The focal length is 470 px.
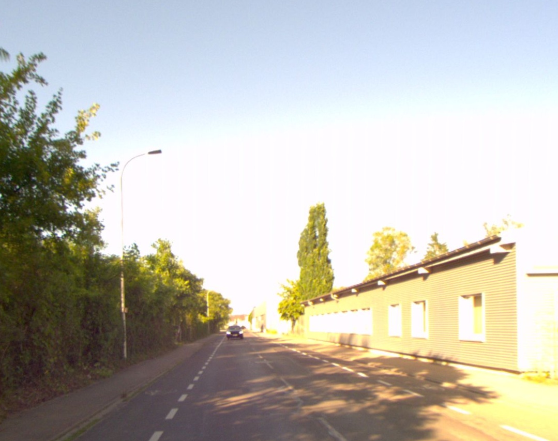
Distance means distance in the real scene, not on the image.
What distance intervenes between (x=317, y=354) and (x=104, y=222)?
15.2 metres

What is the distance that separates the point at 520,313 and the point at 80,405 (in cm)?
1116

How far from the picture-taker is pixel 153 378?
14.6 m

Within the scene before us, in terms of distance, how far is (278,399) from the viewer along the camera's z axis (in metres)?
10.2

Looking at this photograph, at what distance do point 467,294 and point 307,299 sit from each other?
3582 cm

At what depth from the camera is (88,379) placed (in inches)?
498

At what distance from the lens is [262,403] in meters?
9.80

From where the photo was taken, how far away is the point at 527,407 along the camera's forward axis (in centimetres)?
913

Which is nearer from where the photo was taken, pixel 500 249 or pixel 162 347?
pixel 500 249

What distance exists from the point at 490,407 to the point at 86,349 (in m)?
11.5

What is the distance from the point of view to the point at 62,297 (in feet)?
38.8

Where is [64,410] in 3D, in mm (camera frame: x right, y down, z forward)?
(-4402, 3813, 8671)

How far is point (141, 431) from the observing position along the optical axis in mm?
7028

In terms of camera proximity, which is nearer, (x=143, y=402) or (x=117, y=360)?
(x=143, y=402)

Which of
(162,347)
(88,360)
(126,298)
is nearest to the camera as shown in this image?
(88,360)

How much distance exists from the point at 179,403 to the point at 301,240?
43.1m

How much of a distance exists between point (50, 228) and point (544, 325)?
12.0 metres

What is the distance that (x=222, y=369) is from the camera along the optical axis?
17.3m

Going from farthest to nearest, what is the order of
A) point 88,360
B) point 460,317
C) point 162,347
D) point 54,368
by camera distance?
point 162,347
point 460,317
point 88,360
point 54,368

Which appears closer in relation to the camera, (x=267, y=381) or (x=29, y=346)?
(x=29, y=346)

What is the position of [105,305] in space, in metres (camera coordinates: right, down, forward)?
(-5.93, 2.81, 15.27)

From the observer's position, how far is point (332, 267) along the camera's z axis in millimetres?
52604

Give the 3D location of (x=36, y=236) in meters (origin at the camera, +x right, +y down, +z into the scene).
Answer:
(-4.98, 0.31, 9.36)
